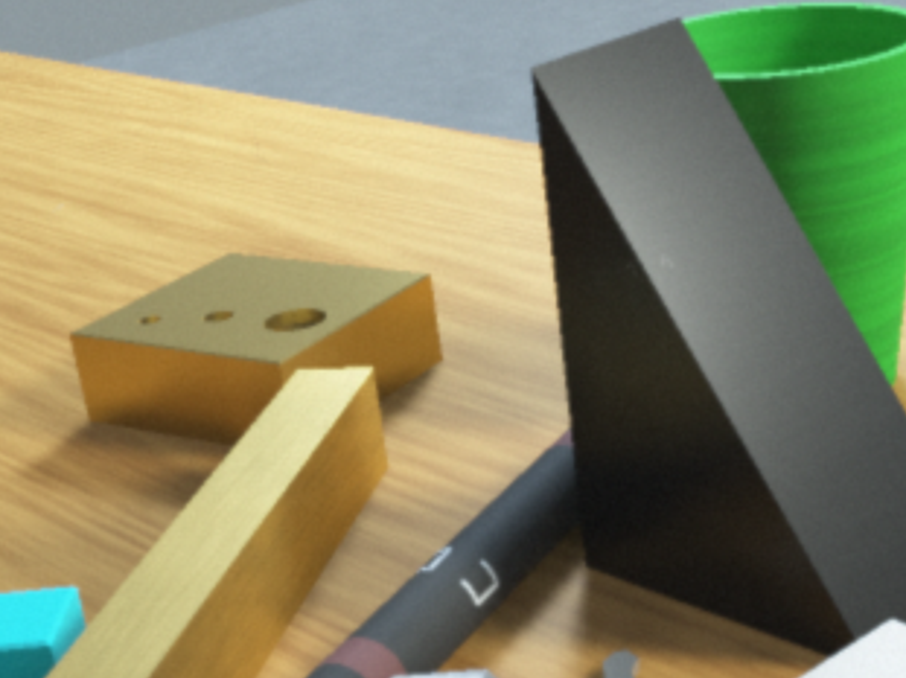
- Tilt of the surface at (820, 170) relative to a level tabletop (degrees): 83
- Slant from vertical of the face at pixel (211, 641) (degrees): 0
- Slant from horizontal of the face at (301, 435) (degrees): 1
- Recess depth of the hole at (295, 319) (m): 0.004
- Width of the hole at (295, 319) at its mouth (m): 0.015
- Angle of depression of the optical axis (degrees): 21
